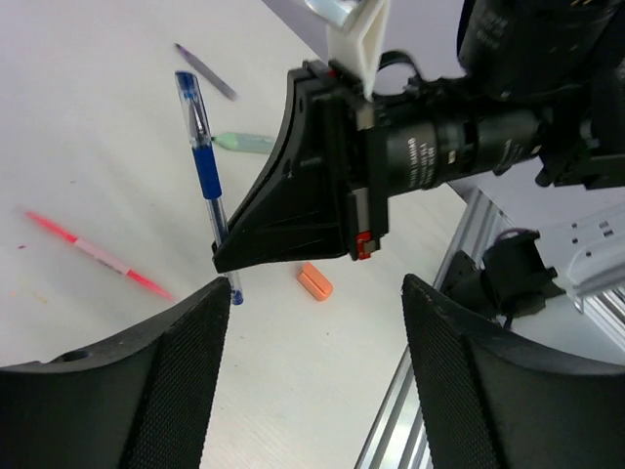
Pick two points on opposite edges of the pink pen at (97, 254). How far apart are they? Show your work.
Actual size ≈ 14.0 cm
Edges: (25, 212), (173, 298)
Size in pixels = √((173 - 25)² + (298 - 212)²) = 171 px
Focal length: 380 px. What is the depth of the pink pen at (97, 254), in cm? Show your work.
Distance = focal length × actual size / size in pixels = 380 × 14.0 / 171 = 31.1 cm
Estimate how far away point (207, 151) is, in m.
0.199
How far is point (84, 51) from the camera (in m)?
0.427
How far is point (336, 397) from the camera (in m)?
0.384
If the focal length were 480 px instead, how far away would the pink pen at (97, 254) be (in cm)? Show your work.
Distance = focal length × actual size / size in pixels = 480 × 14.0 / 171 = 39.3 cm
